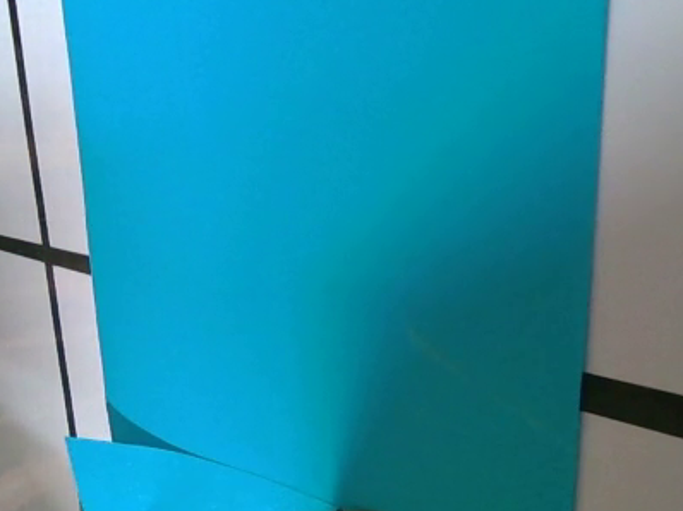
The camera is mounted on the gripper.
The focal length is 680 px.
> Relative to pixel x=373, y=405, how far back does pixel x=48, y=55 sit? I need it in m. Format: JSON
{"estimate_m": 0.045}
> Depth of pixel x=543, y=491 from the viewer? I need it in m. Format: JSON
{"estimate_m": 0.070}
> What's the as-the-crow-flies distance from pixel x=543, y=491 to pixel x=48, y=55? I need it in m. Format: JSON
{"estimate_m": 0.116}
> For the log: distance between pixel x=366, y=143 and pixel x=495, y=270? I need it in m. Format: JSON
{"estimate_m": 0.021}
